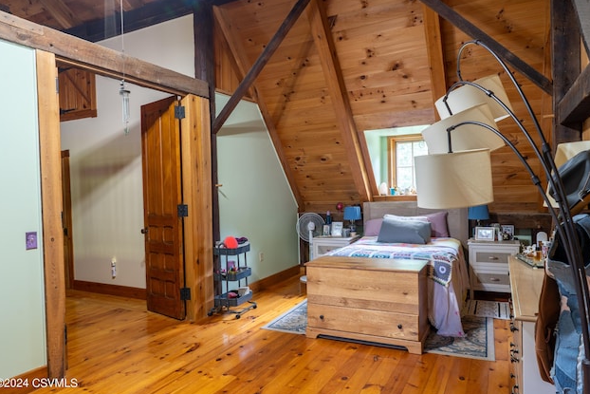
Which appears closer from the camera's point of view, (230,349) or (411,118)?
(230,349)

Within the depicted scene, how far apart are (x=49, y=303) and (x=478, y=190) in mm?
2782

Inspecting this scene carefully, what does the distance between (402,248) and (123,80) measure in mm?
3061

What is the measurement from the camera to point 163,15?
4.50 m

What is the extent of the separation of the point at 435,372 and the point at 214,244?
245 cm

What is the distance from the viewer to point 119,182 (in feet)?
16.0

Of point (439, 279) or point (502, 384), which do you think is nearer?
point (502, 384)

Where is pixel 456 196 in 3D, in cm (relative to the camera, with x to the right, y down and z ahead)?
(48, 0, 119)

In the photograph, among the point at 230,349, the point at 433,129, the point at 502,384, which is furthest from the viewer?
the point at 230,349

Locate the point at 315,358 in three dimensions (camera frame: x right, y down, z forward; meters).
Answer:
(0.16, 1.24, 3.05)

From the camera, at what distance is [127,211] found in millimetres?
4834

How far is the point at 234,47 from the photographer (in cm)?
463

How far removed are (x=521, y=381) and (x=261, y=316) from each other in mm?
2598

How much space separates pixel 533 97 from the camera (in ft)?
12.8

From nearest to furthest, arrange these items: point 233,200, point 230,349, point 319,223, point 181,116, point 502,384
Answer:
point 502,384
point 230,349
point 181,116
point 233,200
point 319,223

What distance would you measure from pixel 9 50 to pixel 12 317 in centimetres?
168

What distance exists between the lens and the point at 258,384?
2.66 metres

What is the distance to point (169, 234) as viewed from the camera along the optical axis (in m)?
4.05

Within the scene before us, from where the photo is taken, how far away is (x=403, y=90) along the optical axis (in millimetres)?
4349

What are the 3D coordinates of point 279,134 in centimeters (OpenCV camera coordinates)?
(-21, -84, 537)

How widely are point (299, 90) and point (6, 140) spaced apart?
120 inches

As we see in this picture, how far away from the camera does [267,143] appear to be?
5342 mm

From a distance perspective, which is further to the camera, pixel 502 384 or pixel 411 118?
pixel 411 118
